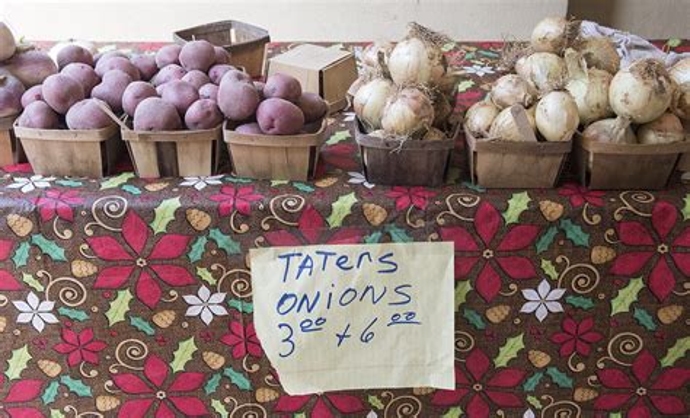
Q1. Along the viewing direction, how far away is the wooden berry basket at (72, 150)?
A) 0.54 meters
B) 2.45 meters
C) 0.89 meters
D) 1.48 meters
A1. D

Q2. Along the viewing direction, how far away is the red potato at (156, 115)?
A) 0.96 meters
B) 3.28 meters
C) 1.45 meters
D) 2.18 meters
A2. C

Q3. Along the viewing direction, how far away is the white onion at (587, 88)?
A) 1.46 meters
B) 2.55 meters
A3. A

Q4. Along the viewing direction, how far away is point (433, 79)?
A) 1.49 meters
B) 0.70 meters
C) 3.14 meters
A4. A

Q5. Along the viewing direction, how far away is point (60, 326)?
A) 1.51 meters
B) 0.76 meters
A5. A

